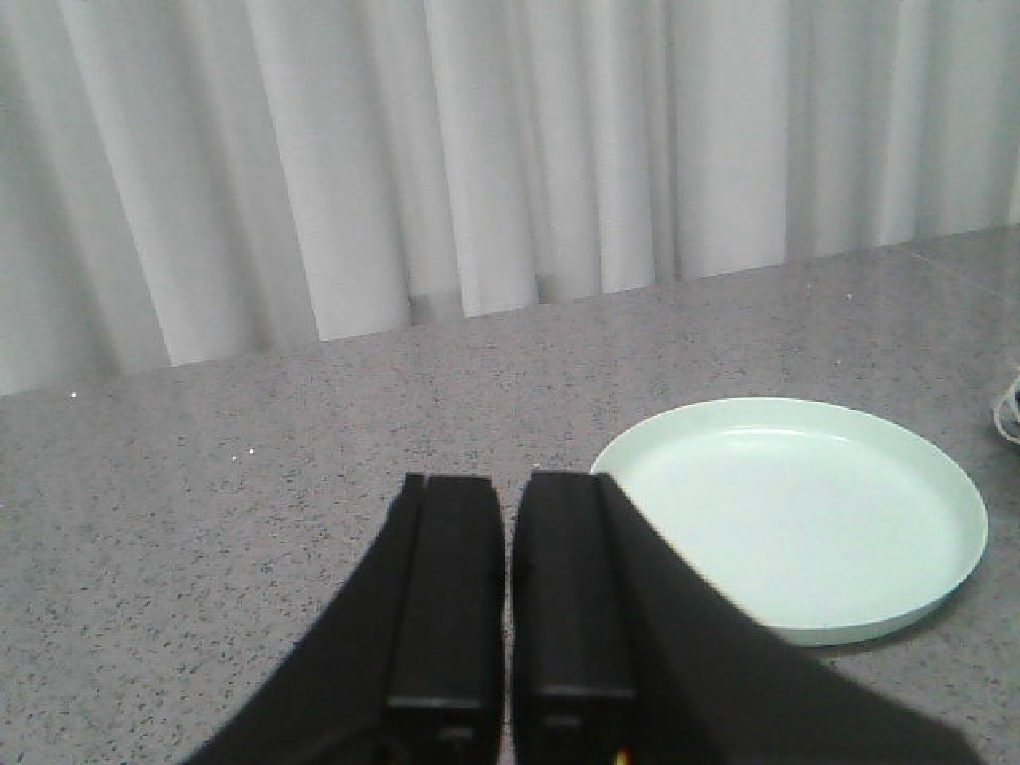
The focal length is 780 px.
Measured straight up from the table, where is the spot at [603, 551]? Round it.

It's 20 centimeters up.

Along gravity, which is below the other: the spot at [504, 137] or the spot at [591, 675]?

It's the spot at [504, 137].

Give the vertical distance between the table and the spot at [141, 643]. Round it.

It's 0 centimeters up.

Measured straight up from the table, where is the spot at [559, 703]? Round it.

It's 20 centimeters up.

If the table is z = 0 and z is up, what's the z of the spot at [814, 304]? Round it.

Its height is 0 centimeters.

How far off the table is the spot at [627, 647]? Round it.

Its height is 20 centimeters.

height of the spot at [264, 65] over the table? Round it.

Its height is 24 centimeters.

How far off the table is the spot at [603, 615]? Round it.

It's 20 centimeters up.

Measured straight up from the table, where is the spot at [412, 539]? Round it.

It's 20 centimeters up.

